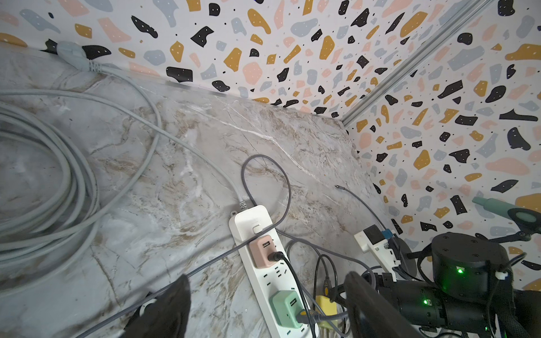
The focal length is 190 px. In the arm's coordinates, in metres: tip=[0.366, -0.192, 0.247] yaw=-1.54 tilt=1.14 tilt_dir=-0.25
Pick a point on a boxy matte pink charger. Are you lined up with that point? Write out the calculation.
Boxy matte pink charger: pixel (262, 252)
Going straight down, the gripper lands at: (180, 303)
Error right in the image ≈ 0.087 m
Error up in the image ≈ 0.058 m
Image right, in the arm's axes = (cos(yaw), sin(yaw)) = (cos(-1.54), sin(-1.54)) = (0.031, -1.000)
Image up, in the arm's axes = (-sin(yaw), cos(yaw)) = (1.000, 0.031)
Move = error right · image right + error up · image up = 0.087 · (0.031, -1.000) + 0.058 · (1.000, 0.031) = (0.061, -0.085) m
New position = tip + move = (0.366, -0.192) + (0.061, -0.085) = (0.427, -0.277) m
Length of the move = √(0.061² + (-0.085)²) = 0.105 m
Lined up (within 0.02 m)? 0.105 ≥ 0.02, so no
